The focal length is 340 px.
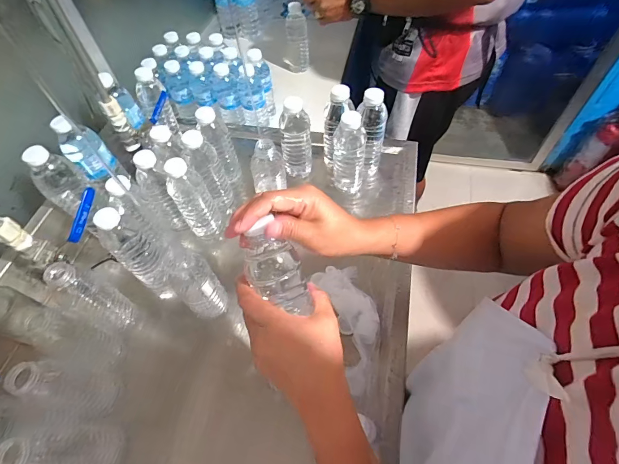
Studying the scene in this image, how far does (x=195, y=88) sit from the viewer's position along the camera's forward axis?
74.9 cm

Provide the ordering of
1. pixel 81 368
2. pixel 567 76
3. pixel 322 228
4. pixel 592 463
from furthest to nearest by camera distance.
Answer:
pixel 567 76
pixel 81 368
pixel 322 228
pixel 592 463

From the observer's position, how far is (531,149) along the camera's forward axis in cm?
194.9

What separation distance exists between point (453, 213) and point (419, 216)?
48 millimetres

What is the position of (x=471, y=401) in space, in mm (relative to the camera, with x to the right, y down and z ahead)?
(128, 133, 277)

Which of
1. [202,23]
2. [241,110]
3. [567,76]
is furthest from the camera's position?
[567,76]

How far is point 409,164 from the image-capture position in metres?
0.695

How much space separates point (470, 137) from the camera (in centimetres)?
203.0

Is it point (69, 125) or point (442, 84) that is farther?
point (442, 84)

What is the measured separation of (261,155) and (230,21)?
73.8cm

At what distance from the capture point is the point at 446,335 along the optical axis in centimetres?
132.7

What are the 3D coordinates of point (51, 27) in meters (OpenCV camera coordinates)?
(-0.453, -0.360, 0.568)

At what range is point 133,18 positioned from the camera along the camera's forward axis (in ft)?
2.637

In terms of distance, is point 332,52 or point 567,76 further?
point 567,76

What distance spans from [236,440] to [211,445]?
0.038 metres

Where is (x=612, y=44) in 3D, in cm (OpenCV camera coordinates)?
(116.1, -72.4, 130.4)

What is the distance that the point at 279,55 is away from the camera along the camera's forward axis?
1123mm

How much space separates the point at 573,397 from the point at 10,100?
3.366 ft

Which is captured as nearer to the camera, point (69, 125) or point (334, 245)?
point (334, 245)

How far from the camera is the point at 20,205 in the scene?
590 millimetres

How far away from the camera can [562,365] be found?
22.8 cm

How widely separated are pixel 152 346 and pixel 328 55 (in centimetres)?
90.2

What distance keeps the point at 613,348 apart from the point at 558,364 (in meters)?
0.035
